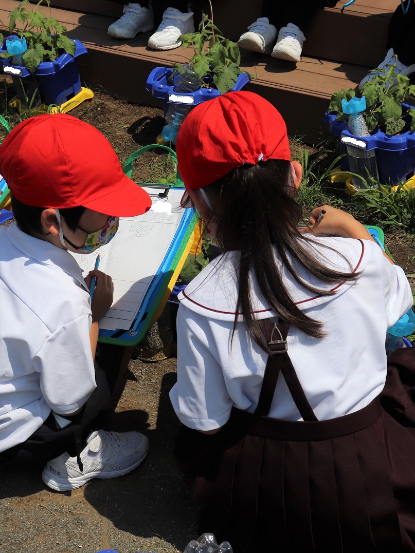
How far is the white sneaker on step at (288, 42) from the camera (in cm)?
375.8
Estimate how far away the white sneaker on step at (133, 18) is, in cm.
427.7
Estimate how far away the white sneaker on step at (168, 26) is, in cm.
413.7
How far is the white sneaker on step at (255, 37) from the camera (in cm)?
389.1
